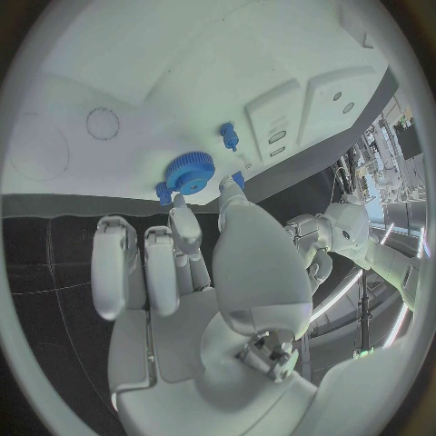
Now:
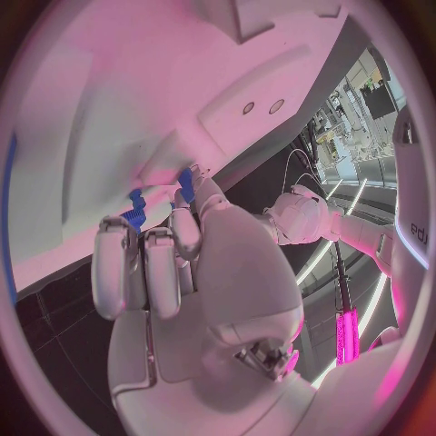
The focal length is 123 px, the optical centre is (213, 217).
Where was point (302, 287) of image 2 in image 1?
[313, 326]
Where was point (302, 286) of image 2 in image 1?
[314, 325]
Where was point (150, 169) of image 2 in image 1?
[262, 102]
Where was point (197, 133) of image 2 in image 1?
[301, 98]
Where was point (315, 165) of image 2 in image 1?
[352, 194]
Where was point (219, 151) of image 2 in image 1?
[298, 132]
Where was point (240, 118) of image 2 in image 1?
[328, 103]
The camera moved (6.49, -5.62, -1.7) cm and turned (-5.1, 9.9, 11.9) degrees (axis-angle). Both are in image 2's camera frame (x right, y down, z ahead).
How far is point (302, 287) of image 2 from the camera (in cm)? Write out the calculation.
Match in image 1: (313, 326)
Lens distortion: too large to triangulate
Depth ~ 258.0 cm
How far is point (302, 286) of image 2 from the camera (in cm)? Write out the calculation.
Match in image 1: (314, 325)
Lens distortion: too large to triangulate
Depth ~ 258.5 cm
